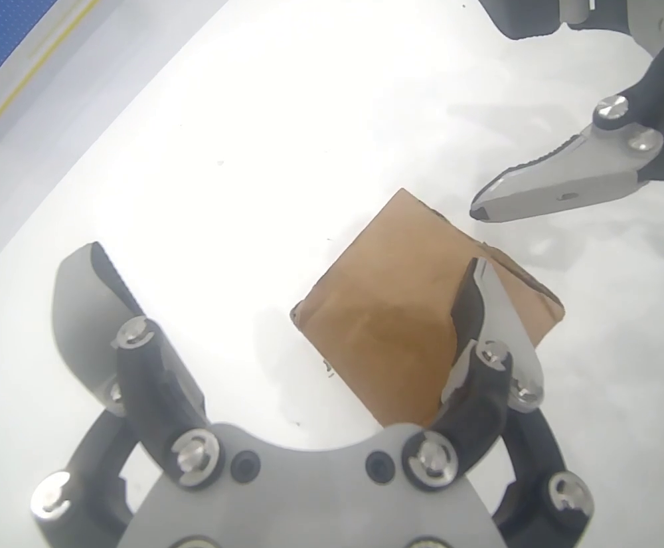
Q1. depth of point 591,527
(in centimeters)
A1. 16.4 centimeters

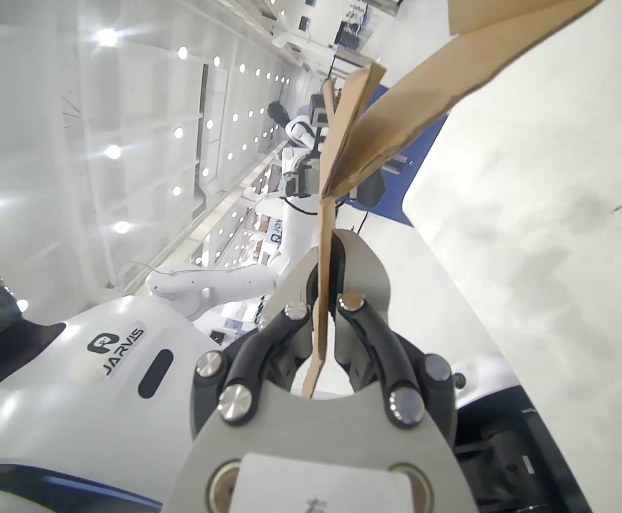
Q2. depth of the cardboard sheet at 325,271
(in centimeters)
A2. 10.2 centimeters

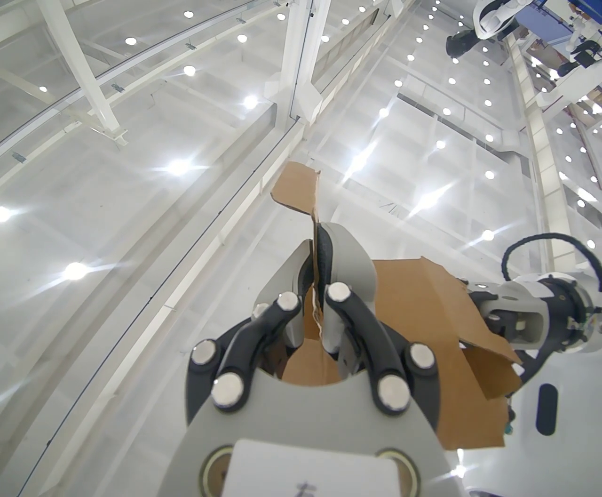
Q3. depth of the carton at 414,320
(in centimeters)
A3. 13.9 centimeters

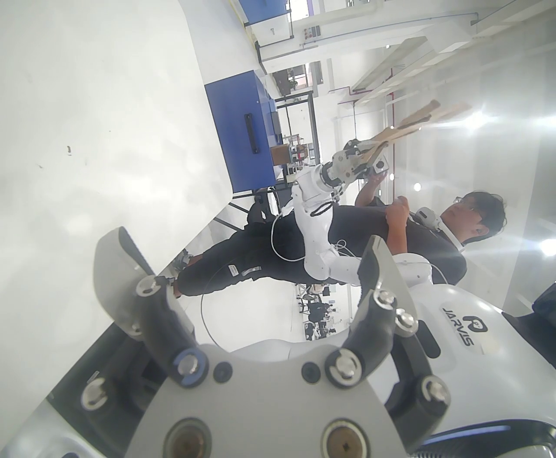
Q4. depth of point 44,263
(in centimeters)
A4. 19.2 centimeters

